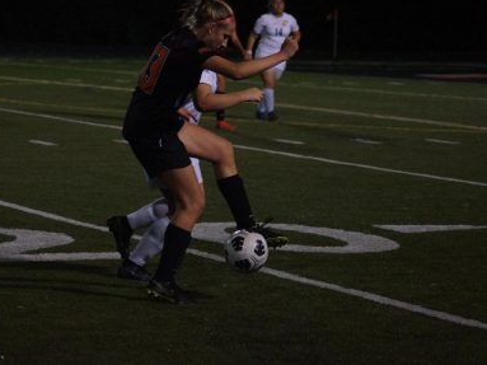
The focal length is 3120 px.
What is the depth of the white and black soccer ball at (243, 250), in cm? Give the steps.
Edge pixels: (224, 250), (269, 250)
True span ≈ 25.6 cm
Apparent span = 269 − 224 = 45 px
Depth = focal length × true span ÷ apparent span = 3120 × 25.6 ÷ 45 = 1774.9 cm
